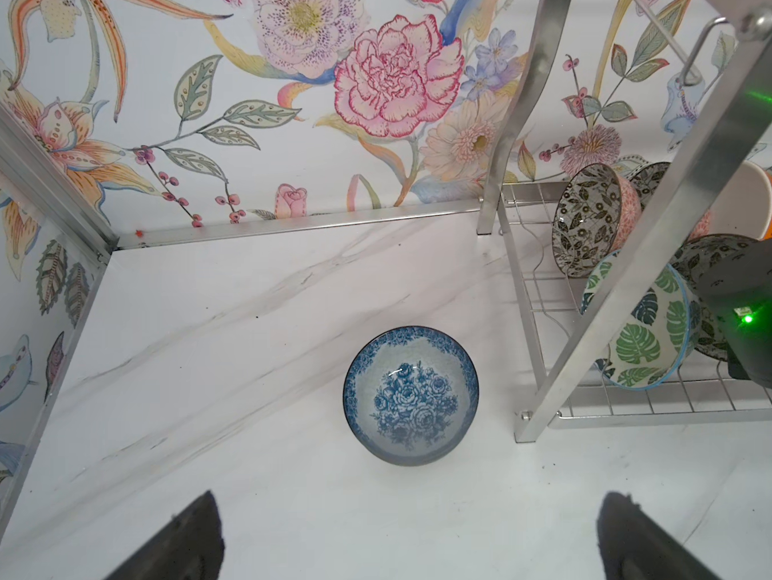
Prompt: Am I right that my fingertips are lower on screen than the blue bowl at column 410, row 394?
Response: yes

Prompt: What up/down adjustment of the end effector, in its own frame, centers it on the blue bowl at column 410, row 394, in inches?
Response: 6.3 down

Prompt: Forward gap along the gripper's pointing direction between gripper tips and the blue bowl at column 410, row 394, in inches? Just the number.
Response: 9.2

